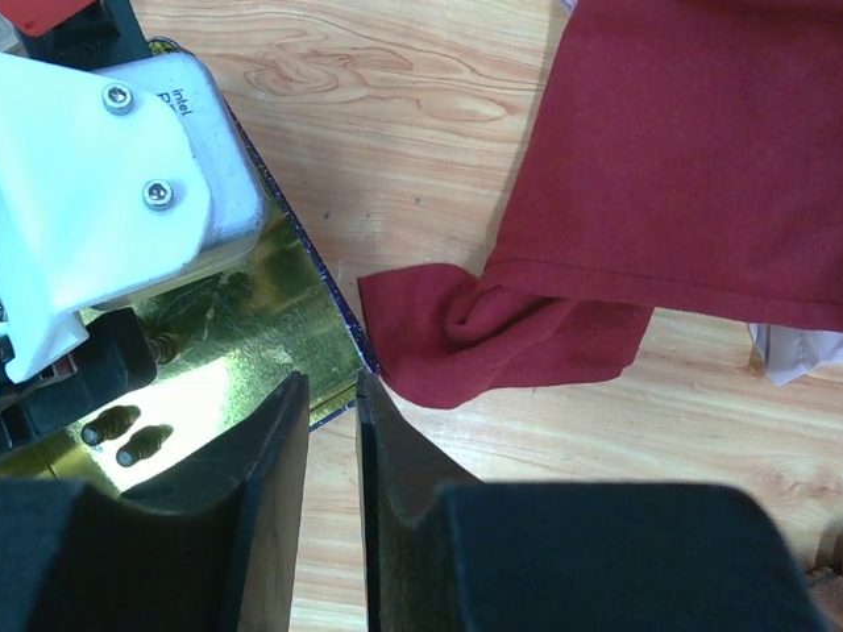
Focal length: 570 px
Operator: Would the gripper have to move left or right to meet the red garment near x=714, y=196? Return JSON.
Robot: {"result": "right"}
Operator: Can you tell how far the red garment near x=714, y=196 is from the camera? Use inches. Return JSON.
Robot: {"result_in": 8.5}
